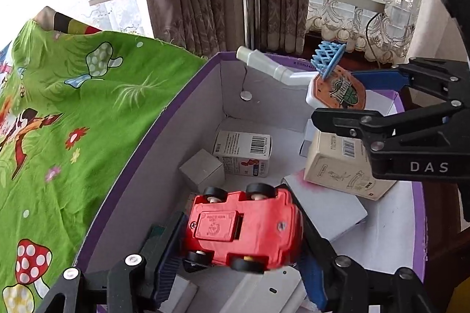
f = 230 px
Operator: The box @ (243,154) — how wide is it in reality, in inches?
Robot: 2.7
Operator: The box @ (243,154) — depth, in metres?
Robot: 0.268
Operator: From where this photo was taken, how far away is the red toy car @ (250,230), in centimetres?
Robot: 7.9
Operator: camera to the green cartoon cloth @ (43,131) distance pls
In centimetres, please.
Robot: 22.7
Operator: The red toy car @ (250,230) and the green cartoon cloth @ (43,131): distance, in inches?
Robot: 12.4
